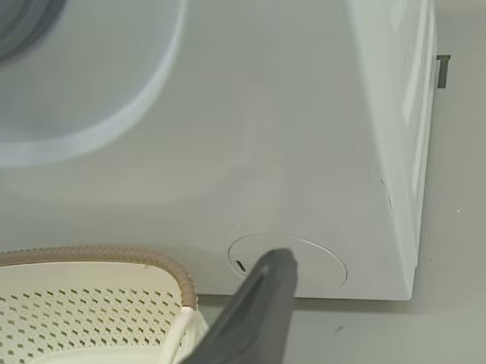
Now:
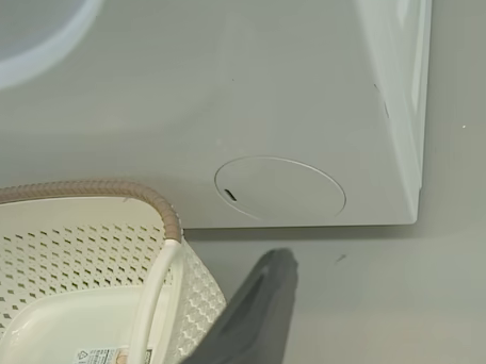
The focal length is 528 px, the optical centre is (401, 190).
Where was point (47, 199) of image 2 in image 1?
[73, 261]
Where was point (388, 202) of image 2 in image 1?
[386, 278]
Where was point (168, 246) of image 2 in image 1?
[184, 313]
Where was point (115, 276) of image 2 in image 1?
[122, 336]
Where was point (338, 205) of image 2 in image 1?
[340, 280]
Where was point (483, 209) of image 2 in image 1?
[473, 289]
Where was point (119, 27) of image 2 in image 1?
[168, 119]
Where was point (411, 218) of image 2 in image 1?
[407, 295]
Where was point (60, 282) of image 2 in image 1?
[69, 339]
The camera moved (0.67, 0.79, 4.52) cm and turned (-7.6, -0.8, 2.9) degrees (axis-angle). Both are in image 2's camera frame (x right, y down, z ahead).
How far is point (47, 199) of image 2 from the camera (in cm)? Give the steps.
In image 1: (73, 261)
Lens distortion: small
Without the rotation = (73, 261) rotated by (7.6, 0.8, -2.9) degrees = (89, 206)
Parallax in x = 89 − 47 = 42 px
Pixels from centre = 89 − 401 = -312 px
Depth = (focal length × move right − pixels from centre × move ahead) / parallax = (528 × 0.67 − (-312) × 4.52) / 42 = (353.76 − (-1410.24)) / 42 = 1764 / 42 = 42.0 cm
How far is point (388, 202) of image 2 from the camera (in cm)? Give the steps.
In image 1: (386, 278)
Lens distortion: small
Without the rotation = (386, 278) rotated by (7.6, 0.8, -2.9) degrees = (396, 208)
Parallax in x = 396 − 388 = 8 px, too small to triangulate
Depth ≈ 44.4 cm
